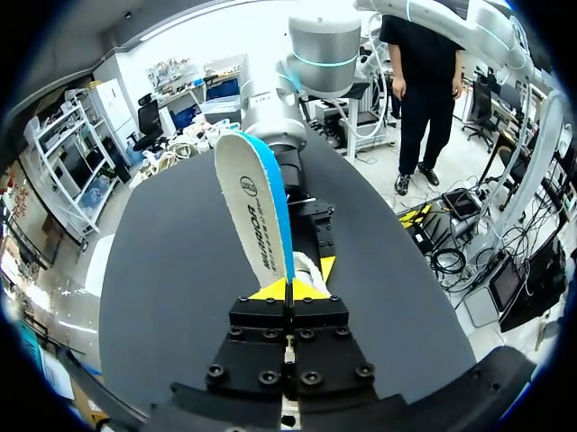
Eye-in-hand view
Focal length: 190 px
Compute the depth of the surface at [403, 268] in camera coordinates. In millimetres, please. 239
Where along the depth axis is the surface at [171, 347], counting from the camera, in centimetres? 19.9
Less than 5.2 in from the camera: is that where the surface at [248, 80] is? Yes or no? No.
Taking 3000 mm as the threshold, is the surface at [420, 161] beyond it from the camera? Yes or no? No.
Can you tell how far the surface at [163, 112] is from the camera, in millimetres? 2582
